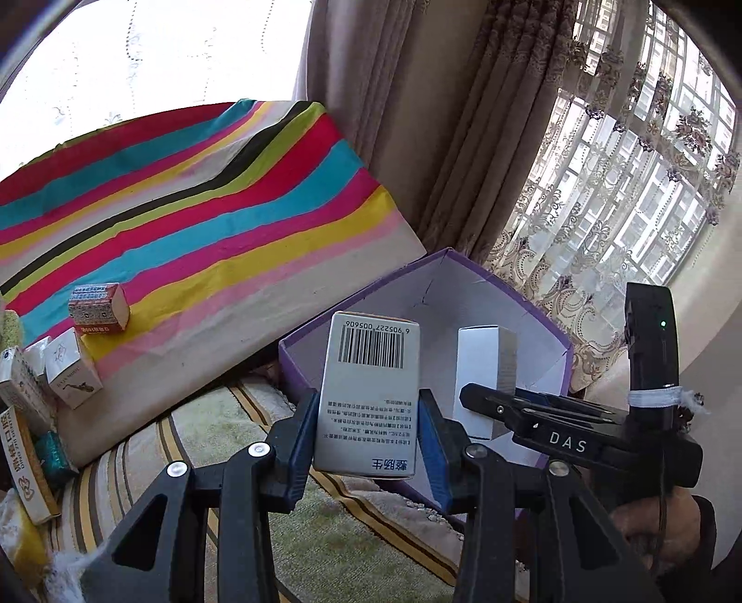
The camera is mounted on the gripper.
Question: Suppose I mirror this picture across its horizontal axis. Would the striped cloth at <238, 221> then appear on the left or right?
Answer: left

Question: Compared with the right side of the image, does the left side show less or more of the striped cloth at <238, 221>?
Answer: more

